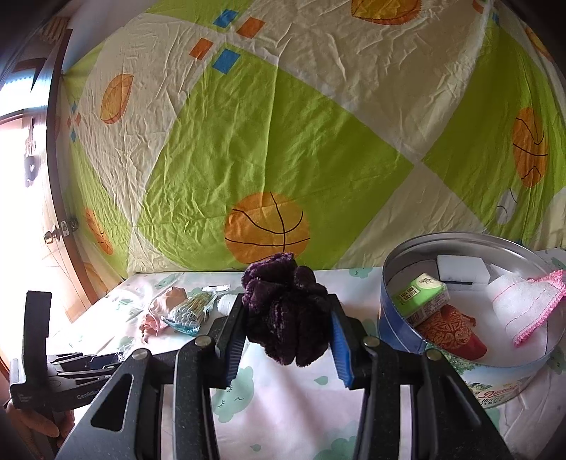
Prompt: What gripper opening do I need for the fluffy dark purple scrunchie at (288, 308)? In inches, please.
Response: 1.6 in

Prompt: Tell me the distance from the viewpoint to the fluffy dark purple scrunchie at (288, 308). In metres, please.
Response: 0.100 m

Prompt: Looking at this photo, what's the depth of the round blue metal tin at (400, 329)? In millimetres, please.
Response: 156 mm

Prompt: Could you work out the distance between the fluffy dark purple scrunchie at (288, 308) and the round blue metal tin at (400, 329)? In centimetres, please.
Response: 11.9 cm

